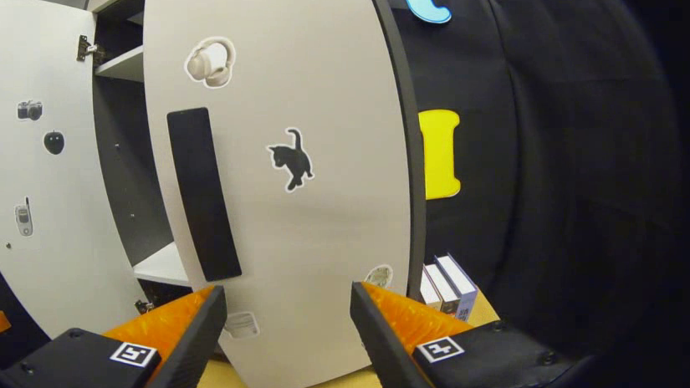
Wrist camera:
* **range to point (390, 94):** 26.6 centimetres
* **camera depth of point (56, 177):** 20.9 centimetres
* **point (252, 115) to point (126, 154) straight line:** 36.3 centimetres
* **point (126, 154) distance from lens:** 38.4 centimetres
